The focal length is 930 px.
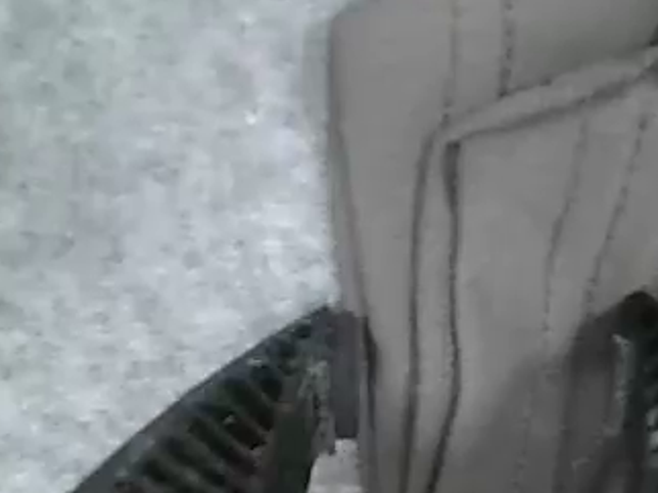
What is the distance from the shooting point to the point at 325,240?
0.115 metres

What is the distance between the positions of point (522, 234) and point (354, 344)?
0.026 m

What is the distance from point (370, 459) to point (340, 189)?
1.60 inches

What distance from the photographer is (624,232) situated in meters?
0.107

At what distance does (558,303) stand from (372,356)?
0.025m

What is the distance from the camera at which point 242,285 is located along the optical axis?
0.121 metres

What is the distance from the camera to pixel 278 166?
111 millimetres

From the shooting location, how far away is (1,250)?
0.123 meters

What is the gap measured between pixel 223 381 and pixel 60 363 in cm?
2.9

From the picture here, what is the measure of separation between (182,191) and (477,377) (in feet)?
0.144

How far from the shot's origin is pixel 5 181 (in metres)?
0.117

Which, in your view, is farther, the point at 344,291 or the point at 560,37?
the point at 344,291

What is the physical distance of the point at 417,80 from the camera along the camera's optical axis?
0.101 metres

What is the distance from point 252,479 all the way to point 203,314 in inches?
1.16

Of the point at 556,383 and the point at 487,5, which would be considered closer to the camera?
the point at 487,5

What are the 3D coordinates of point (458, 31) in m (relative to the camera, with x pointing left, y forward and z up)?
(-0.014, 0.097, 0.023)

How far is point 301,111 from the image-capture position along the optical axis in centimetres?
10.7

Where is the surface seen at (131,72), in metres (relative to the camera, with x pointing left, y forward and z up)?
(0.022, 0.107, 0.020)

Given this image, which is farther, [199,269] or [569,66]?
[199,269]

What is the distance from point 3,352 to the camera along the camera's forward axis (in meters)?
0.131

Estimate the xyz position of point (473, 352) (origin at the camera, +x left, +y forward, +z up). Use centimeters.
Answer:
(-1.8, 11.7, -1.3)
